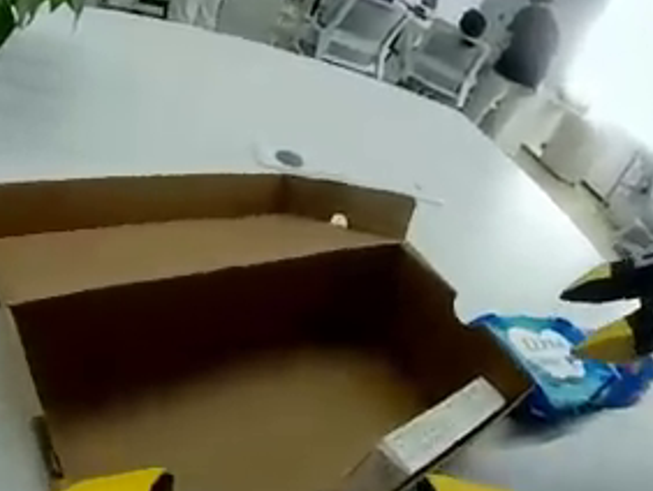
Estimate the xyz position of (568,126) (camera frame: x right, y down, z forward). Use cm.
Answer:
(225.5, -110.1, 403.7)

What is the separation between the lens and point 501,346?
0.329m

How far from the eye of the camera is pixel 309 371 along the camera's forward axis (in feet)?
1.157

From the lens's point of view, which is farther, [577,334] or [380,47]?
[380,47]

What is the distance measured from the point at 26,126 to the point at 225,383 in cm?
37.5

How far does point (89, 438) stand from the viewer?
0.239 meters

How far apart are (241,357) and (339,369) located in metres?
0.077

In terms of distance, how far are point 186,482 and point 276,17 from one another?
3056mm

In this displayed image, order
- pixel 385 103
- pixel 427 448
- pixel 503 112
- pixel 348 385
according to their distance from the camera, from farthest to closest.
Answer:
1. pixel 503 112
2. pixel 385 103
3. pixel 348 385
4. pixel 427 448

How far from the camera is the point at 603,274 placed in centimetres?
34.9

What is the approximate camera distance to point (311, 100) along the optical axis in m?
0.858

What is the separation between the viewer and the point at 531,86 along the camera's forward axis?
3080mm

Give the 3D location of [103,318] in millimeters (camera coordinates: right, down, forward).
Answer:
(-116, 38, 234)

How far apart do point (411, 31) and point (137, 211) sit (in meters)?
3.093

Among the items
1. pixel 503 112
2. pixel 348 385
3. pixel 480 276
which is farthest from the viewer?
pixel 503 112

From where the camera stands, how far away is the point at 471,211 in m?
0.747

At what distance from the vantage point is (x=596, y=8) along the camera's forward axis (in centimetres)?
417.2

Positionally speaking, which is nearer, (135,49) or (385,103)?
(135,49)

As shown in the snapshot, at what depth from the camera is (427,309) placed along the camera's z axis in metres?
0.367

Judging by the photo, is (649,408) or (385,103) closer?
(649,408)

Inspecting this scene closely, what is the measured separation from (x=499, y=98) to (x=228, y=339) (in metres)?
3.402

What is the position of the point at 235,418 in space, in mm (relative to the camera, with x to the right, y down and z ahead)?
(-58, 111, 295)

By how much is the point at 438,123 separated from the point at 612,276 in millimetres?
823
